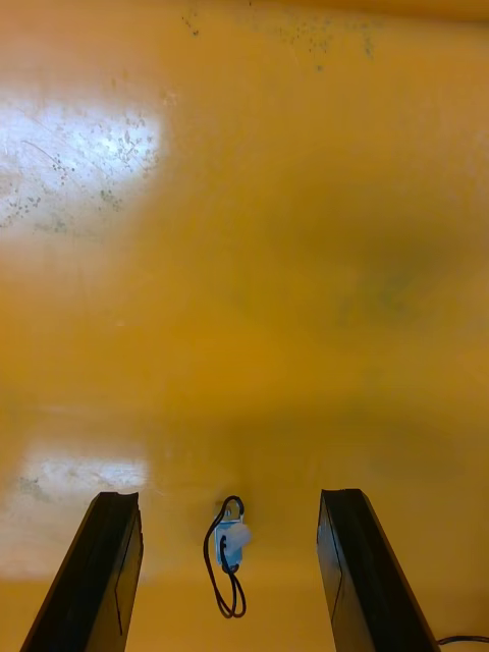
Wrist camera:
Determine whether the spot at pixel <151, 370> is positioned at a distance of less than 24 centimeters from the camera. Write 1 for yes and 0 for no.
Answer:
1
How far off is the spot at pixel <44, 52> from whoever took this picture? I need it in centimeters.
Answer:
11.8 centimeters.
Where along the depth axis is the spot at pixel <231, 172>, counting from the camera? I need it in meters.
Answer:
0.128 meters.
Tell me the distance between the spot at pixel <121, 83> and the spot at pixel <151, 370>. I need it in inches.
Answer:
3.7 inches.
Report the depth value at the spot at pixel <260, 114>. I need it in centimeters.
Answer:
12.4 centimeters.
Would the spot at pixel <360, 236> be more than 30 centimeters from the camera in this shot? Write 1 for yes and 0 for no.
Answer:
0
